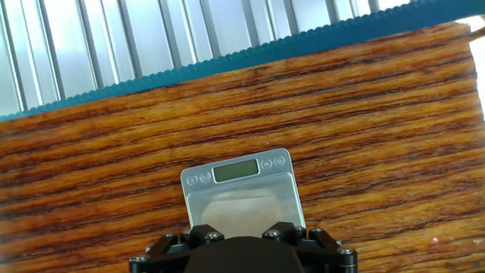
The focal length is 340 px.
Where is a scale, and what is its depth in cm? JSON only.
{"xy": [239, 189], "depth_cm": 32.1}
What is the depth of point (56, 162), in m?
0.337
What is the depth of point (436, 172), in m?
0.329
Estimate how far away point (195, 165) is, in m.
0.334
